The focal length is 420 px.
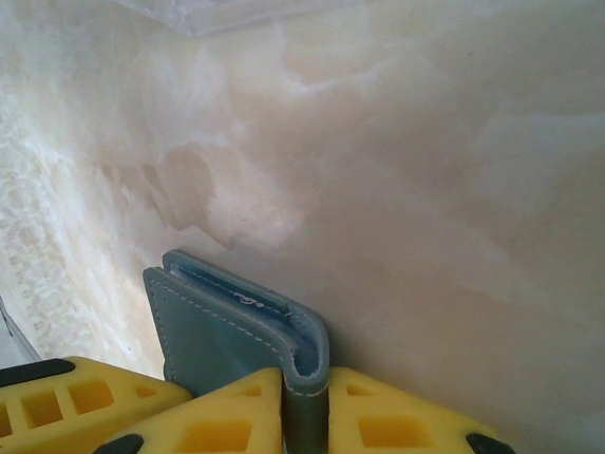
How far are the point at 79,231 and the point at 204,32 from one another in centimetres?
15.4

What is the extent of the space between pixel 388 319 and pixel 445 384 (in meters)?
0.016

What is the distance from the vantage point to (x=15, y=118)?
0.223m

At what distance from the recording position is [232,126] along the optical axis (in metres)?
0.096

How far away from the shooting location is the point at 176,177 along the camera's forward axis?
12.2cm

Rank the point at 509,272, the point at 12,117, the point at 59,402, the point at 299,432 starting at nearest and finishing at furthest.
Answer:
the point at 509,272
the point at 299,432
the point at 59,402
the point at 12,117

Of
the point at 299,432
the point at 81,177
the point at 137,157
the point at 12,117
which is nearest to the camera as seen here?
the point at 299,432

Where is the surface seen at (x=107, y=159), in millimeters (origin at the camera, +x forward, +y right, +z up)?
(154, -73, 25)

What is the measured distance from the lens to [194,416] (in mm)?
69

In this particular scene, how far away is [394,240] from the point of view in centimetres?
7.5

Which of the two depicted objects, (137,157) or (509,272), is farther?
(137,157)

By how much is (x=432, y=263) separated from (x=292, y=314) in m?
0.039

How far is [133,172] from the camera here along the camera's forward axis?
0.142 m

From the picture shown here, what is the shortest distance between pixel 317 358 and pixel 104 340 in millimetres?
206

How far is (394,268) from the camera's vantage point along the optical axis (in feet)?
0.252

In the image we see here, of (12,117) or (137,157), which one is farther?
(12,117)

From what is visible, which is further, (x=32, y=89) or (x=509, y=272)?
(x=32, y=89)

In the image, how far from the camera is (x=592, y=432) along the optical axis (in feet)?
0.198

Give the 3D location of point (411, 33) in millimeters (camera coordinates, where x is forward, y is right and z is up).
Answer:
(61, 16, 28)

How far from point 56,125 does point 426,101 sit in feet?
0.574

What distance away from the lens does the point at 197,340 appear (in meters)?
0.110

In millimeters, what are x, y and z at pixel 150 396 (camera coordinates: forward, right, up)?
(118, -44, -49)

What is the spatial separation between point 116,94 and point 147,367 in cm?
13.4
